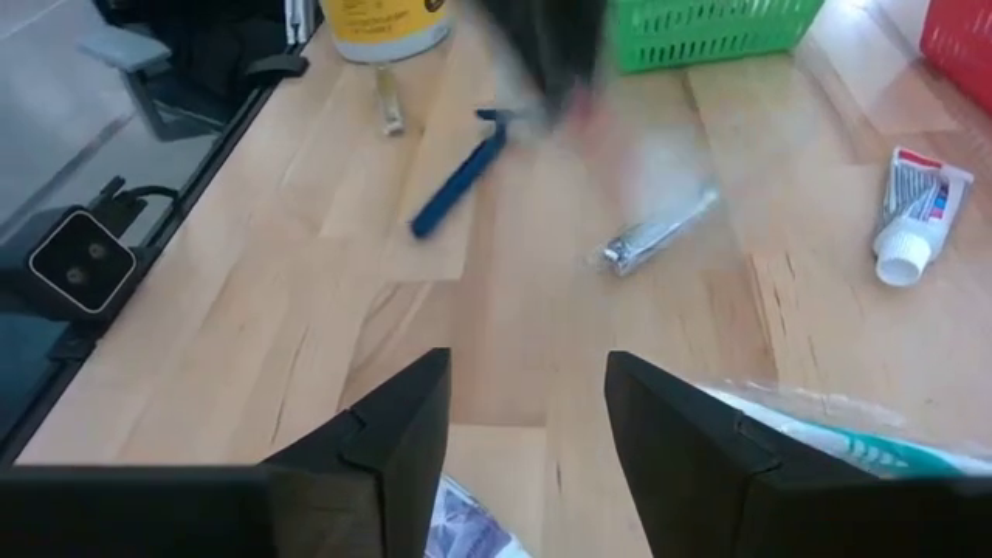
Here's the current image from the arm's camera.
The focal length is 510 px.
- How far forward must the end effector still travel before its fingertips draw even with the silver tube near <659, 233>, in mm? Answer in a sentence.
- To be level with the silver tube near <659, 233>, the gripper must still advance 145 mm.
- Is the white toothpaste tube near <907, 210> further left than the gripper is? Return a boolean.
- False
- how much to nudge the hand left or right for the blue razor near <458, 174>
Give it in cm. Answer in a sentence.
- Laterally, the blue razor near <458, 174> lies away from the gripper tips by 3.3 cm to the left.
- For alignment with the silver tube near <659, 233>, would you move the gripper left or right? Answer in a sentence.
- To line up with the silver tube near <659, 233>, the gripper must shift right.
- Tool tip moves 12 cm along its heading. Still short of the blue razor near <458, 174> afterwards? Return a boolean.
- True
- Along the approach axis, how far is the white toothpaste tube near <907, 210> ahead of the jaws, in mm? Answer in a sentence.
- To be level with the white toothpaste tube near <907, 210>, the gripper must still advance 127 mm.
